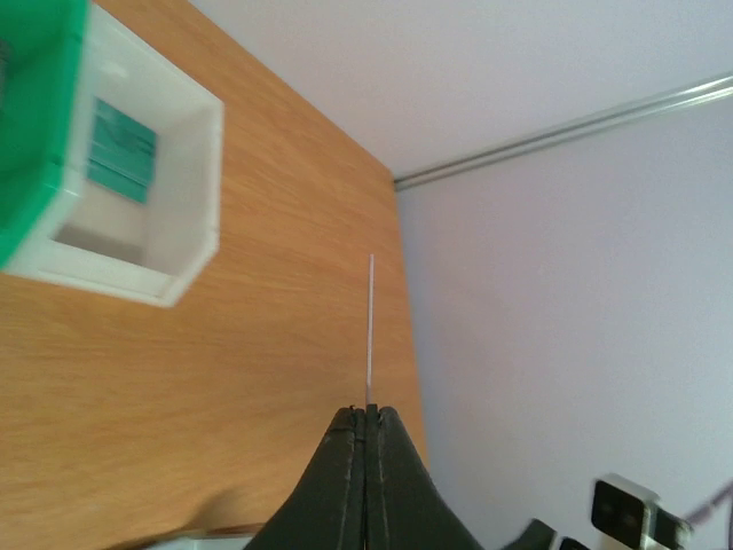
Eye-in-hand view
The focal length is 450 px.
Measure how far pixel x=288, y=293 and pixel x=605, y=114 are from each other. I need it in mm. 676 millimeters
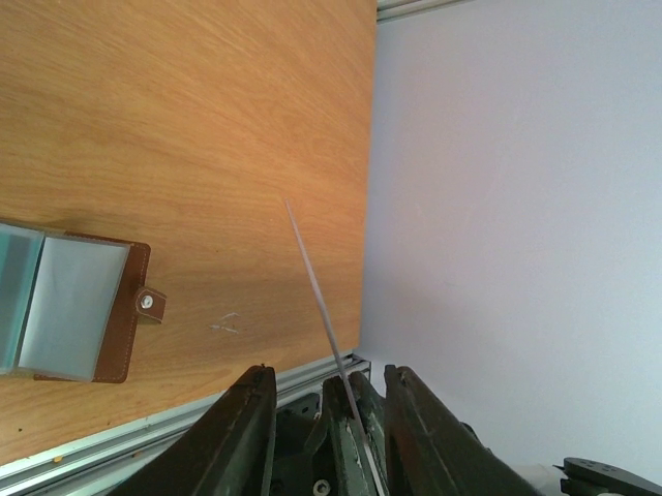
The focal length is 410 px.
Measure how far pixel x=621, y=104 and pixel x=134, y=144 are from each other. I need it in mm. 704 millimeters
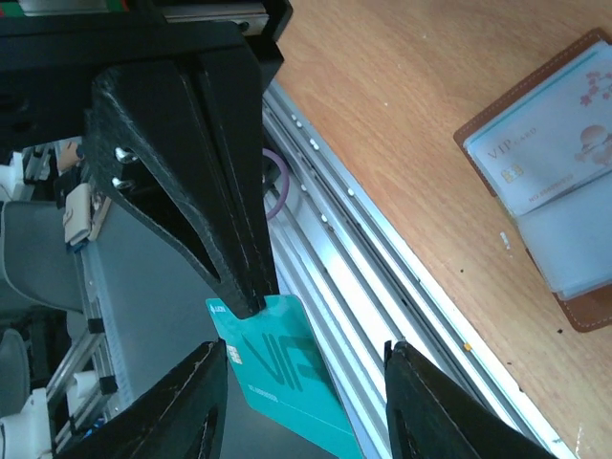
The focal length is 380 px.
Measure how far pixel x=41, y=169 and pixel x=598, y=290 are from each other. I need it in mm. 1351 millimeters
